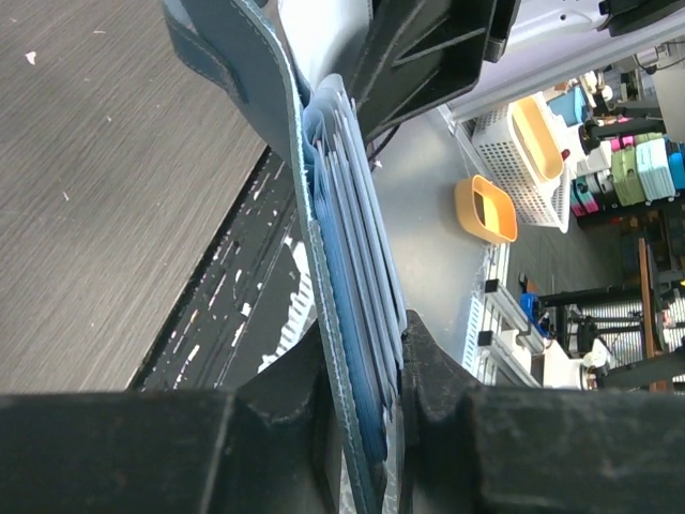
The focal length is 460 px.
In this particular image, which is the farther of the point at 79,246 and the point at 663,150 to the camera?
the point at 663,150

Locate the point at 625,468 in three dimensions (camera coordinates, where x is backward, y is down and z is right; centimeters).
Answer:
(-3.0, 1.4, 1.9)

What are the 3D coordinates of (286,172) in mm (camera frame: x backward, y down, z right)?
(-536, -96, -63)

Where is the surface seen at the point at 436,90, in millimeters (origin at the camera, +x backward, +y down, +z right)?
(-185, -67, 38)

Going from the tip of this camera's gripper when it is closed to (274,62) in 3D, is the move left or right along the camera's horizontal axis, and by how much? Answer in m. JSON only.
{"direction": "left", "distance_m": 0.022}

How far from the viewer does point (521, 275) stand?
3.577 meters

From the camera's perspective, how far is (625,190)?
457.3 cm

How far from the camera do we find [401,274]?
67.1 cm

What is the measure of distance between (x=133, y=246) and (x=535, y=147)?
884 mm

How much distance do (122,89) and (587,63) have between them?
2.310 feet

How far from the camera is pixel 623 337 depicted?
353.4 centimetres

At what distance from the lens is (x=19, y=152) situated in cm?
34.2

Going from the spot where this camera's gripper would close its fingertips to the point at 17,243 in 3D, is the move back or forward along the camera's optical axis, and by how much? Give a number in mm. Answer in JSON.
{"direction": "forward", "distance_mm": 181}

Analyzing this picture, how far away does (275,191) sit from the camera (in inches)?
20.37

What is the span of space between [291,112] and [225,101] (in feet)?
1.416

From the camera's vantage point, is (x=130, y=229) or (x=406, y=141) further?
(x=406, y=141)

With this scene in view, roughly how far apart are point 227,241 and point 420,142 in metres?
0.455

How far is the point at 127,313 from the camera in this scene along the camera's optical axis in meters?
0.375

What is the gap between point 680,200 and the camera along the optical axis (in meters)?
4.505

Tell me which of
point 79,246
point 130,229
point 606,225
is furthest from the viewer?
point 606,225

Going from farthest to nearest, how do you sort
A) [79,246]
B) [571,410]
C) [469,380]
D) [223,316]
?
[223,316]
[79,246]
[469,380]
[571,410]

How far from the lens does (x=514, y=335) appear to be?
35.37 inches

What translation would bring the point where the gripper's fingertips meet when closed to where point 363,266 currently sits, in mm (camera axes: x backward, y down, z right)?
(62, -17, -4)

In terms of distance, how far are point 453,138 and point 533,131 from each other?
0.228 metres

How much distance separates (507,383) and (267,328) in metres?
0.576

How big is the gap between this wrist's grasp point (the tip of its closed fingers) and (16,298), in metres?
0.286

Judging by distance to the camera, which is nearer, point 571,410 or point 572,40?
point 571,410
